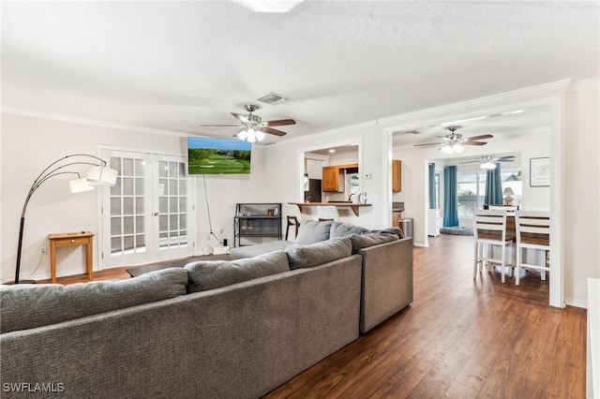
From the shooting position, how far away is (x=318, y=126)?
5.12 meters

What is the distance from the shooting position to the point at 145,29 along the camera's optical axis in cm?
212

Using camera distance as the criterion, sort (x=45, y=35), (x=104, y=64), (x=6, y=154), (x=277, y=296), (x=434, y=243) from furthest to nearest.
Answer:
(x=434, y=243)
(x=6, y=154)
(x=104, y=64)
(x=45, y=35)
(x=277, y=296)

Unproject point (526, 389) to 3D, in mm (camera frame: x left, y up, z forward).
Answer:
(-1483, -1244, 1843)

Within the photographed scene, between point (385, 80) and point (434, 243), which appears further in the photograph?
point (434, 243)

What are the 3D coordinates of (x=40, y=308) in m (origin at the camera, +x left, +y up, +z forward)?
(1.07, -0.45, 1.16)

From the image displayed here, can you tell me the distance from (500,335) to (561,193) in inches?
71.2

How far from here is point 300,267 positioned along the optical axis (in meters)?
2.10

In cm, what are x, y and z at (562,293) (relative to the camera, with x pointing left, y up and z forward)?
(-294, -105, 315)

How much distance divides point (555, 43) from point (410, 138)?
368cm

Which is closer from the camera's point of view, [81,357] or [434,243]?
[81,357]

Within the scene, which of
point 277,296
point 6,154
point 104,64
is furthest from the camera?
point 6,154

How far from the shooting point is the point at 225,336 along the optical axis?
157 cm

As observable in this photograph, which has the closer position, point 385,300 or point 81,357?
point 81,357

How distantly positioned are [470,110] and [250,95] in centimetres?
290

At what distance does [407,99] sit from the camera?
12.0 ft

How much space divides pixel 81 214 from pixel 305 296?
14.6 ft

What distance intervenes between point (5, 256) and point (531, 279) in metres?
7.63

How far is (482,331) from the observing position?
2.63 meters

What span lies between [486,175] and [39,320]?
11.5 metres

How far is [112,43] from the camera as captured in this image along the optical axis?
2.30 meters

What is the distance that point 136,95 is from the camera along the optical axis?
3482mm

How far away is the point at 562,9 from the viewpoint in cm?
190
